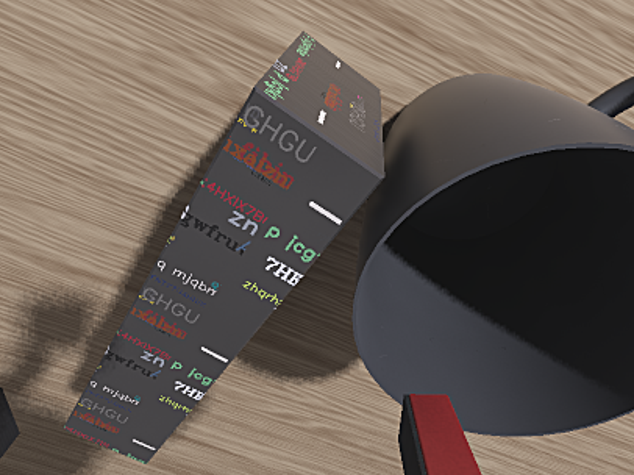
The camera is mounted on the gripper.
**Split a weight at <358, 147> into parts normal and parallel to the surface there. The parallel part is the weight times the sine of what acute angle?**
90 deg

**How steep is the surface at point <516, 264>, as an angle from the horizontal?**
83 deg

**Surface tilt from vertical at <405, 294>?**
5 deg

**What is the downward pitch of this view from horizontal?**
59 deg

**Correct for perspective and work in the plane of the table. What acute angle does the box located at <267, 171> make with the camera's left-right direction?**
56 deg

